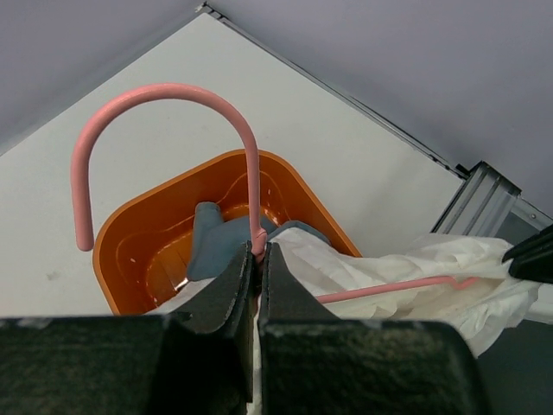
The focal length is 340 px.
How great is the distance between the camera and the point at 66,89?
686 millimetres

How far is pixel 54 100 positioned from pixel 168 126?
0.240 m

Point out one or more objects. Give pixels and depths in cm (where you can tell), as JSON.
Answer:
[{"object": "pink wire hanger", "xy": [173, 91]}, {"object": "basin", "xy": [130, 251], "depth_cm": 47.0}, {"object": "blue-grey cloth", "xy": [212, 242], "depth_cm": 45.8}]

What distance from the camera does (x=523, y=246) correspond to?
0.696 feet

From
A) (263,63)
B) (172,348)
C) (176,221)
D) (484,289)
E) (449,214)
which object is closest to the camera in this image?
(172,348)

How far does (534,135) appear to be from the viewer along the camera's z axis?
1.879 feet

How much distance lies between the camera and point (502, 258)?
223 mm

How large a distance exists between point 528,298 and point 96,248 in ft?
1.381

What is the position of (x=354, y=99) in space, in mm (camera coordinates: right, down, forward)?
(182, -253, 769)

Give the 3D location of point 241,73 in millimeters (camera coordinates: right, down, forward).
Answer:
(-74, -306, 750)

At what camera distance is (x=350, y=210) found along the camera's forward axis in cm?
63.2

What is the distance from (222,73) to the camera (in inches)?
29.37

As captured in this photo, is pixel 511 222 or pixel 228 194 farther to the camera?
pixel 511 222

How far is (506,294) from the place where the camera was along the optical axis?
0.226 metres

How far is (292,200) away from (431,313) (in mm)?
278

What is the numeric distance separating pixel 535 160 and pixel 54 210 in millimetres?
861

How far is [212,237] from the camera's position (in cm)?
46.4

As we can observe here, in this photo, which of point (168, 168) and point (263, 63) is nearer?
point (168, 168)
